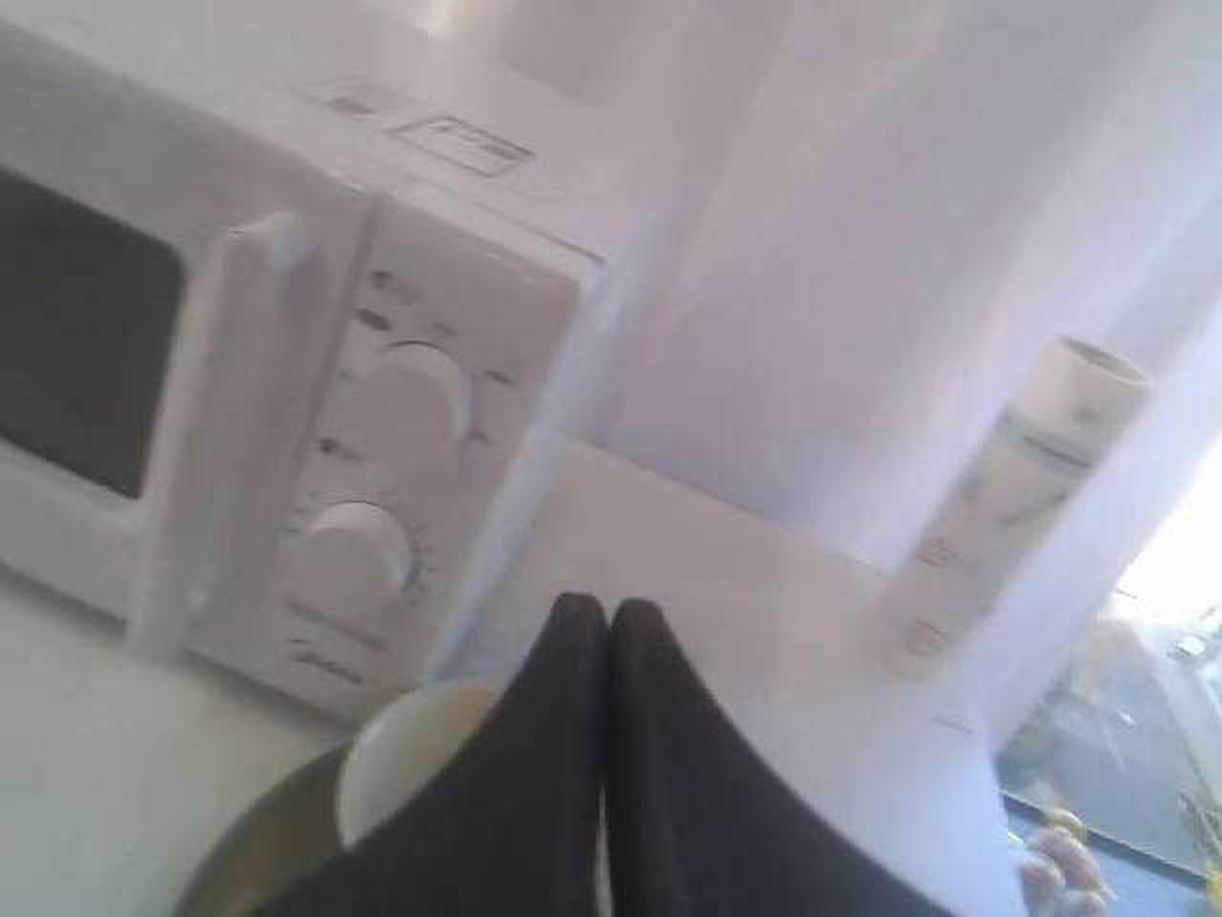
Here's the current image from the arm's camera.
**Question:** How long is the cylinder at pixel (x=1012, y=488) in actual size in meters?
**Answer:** 0.261 metres

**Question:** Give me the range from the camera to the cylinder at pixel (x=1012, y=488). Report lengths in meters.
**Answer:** 0.612 metres

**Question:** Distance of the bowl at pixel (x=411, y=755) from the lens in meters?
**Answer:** 0.426 metres

